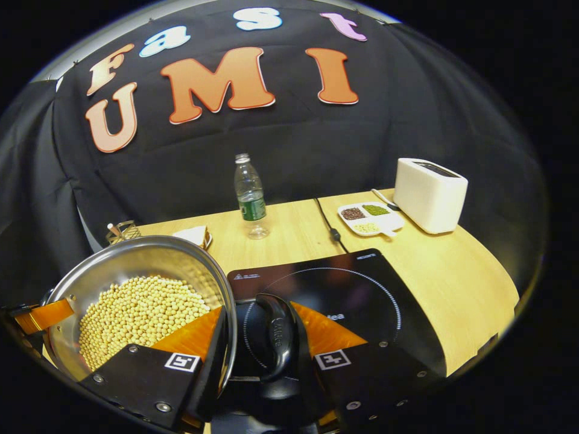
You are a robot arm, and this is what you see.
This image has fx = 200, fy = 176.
<question>How distant is point (317,166) from point (395,224)? I need it in millimetres. Reply in plain English.</question>
<answer>In the real scene, point (395,224) and point (317,166) are separated by 358mm, point to point.</answer>
<question>point (257,340) vs point (234,124), which is further away
Reply in plain English.</question>
<answer>As for point (257,340) and point (234,124), the farther away is point (234,124).</answer>
<question>I'm wondering how far point (136,135) is from point (257,340). I need it in millimetres. Reply in plain English.</question>
<answer>The distance from point (257,340) to point (136,135) is 772mm.</answer>
<question>From the camera's point of view, is point (221,142) or point (317,166) farther away? Reply in plain English.</question>
<answer>Depth comparison of point (317,166) and point (221,142): the farther is point (317,166).</answer>
